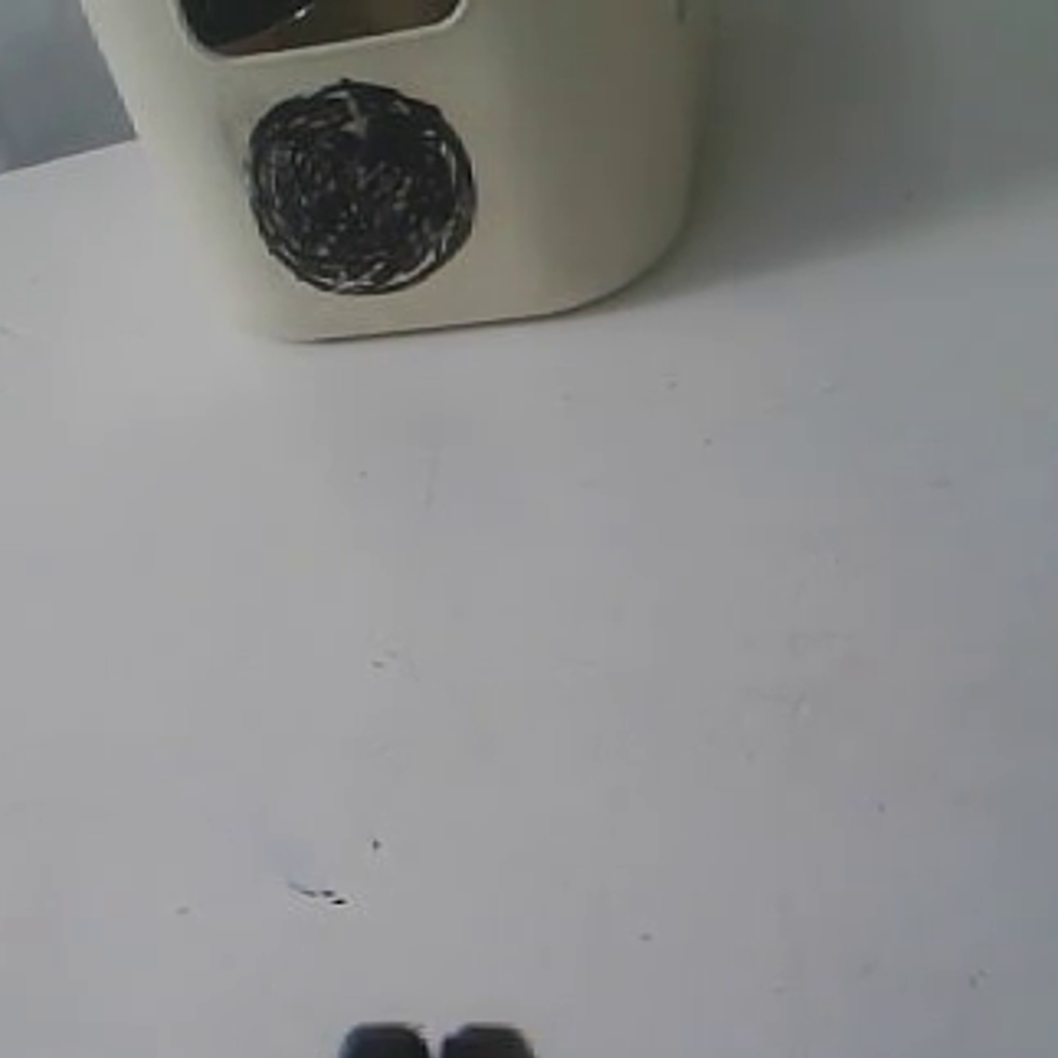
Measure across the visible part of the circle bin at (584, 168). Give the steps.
Actual span ≈ 15.4 cm
Edges: (165, 171), (692, 171)
Span in pixels = 692 − 165 = 527 px
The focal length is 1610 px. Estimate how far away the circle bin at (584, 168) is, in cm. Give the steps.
Distance = focal length × actual span ÷ span in pixels = 1610 × 15.4 ÷ 527 = 47.0 cm
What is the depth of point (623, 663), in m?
0.36
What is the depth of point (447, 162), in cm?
44.7
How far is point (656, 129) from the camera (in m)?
0.45
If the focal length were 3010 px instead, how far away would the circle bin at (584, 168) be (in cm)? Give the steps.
Distance = focal length × actual span ÷ span in pixels = 3010 × 15.4 ÷ 527 = 88.0 cm
